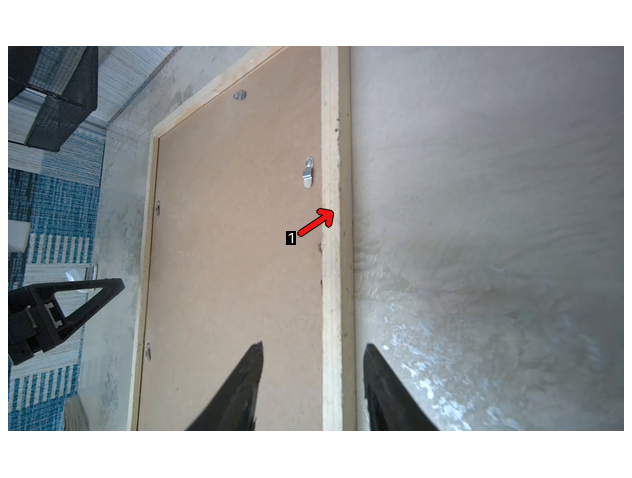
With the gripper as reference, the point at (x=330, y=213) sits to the right.
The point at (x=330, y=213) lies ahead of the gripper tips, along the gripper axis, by 91 mm.
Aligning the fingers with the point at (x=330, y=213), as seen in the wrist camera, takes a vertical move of 28 mm up.
